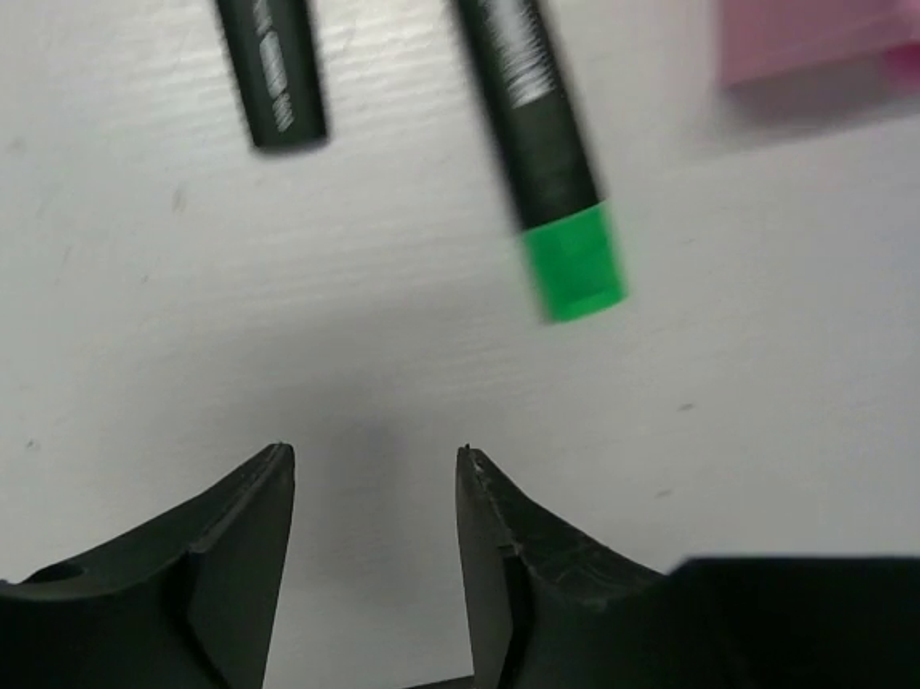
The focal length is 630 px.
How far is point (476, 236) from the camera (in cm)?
20.3
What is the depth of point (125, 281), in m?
0.200
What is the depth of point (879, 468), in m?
0.241
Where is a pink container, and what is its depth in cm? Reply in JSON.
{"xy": [771, 39], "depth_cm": 16.6}
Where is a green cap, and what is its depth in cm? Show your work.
Position in the image: (576, 271)
Endpoints: (562, 220), (592, 311)
Size in the image = √((592 - 562)² + (311 - 220)²) = 96 px
Actual size ≈ 3.0 cm
Depth = focal length · actual size / size in the image = 630 · 3.0 / 96 = 19.7 cm
